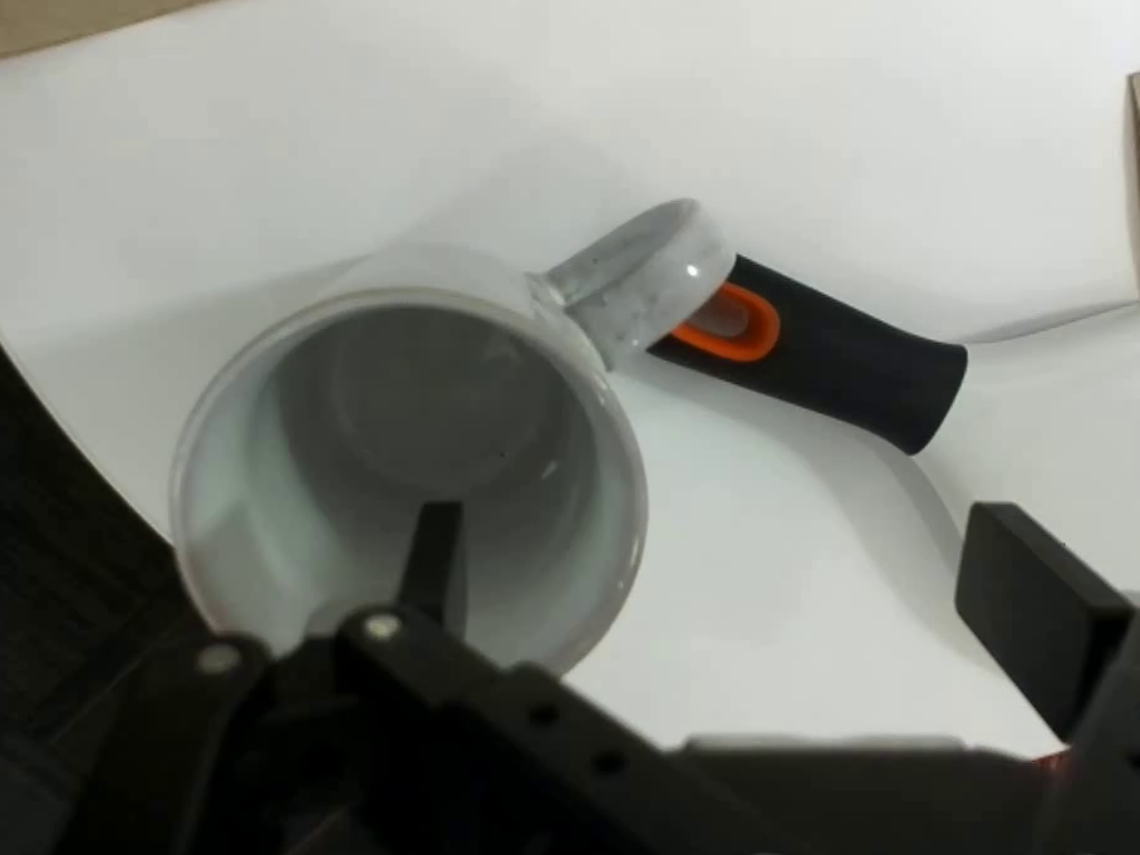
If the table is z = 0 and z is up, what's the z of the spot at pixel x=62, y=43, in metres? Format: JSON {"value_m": 0.000}
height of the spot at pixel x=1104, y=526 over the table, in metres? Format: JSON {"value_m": 0.022}
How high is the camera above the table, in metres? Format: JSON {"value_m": 0.287}
